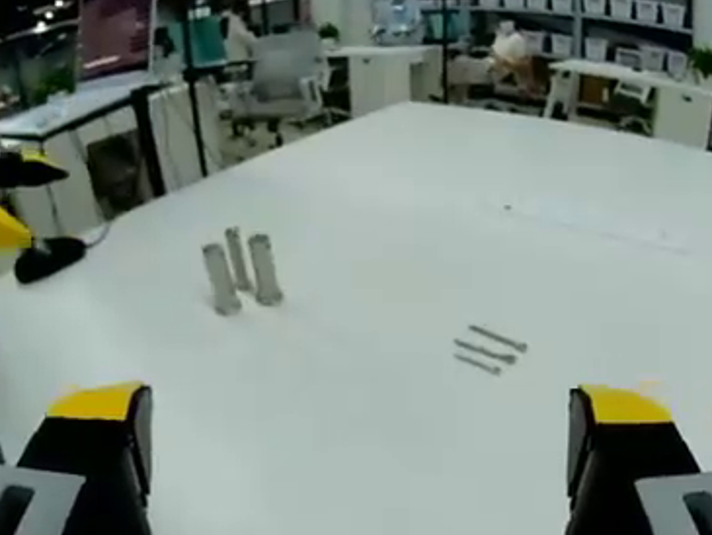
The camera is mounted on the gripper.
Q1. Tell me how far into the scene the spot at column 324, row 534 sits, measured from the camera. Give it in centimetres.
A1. Depth: 19.6 centimetres.

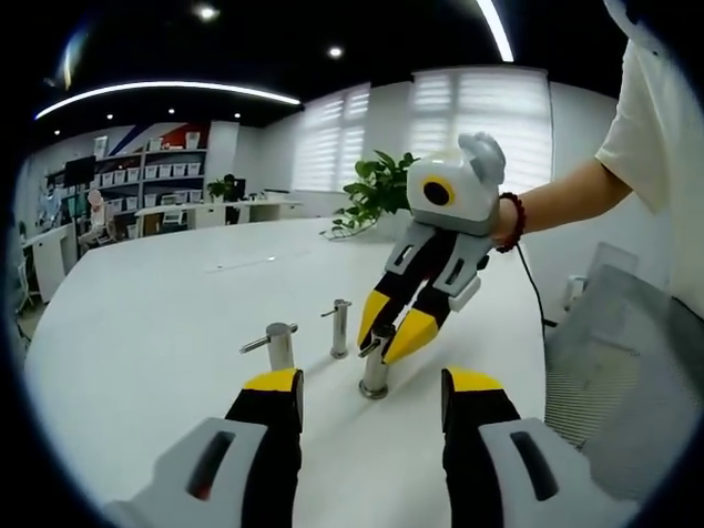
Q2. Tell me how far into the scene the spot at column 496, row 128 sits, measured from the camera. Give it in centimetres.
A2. Depth: 183.9 centimetres.

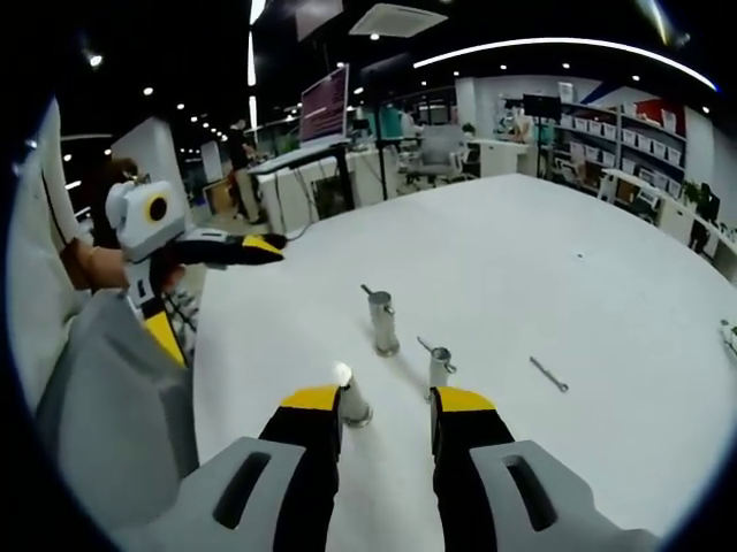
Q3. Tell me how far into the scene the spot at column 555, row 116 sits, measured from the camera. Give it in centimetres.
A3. Depth: 223.1 centimetres.

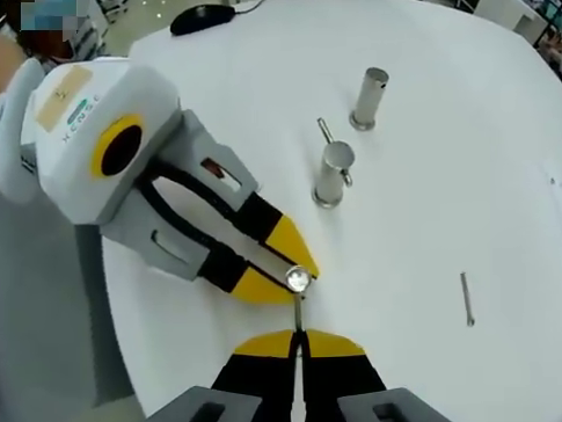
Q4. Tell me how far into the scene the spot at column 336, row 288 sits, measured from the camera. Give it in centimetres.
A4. Depth: 17.8 centimetres.

